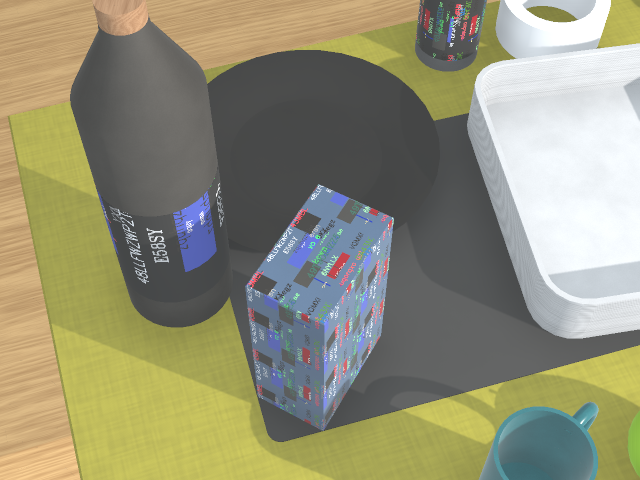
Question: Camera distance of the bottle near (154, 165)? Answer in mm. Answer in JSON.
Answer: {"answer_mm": 624}

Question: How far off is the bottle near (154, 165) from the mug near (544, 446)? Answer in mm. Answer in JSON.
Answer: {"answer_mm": 337}

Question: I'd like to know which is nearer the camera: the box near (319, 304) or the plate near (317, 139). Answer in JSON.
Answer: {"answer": "box"}

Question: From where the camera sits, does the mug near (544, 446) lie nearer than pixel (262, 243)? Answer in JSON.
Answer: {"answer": true}

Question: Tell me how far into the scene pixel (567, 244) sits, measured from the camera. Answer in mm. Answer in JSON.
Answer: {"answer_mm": 839}

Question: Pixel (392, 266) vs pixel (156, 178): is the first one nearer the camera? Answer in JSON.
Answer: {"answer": false}

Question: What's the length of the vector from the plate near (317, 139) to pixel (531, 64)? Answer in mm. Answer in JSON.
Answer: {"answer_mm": 208}

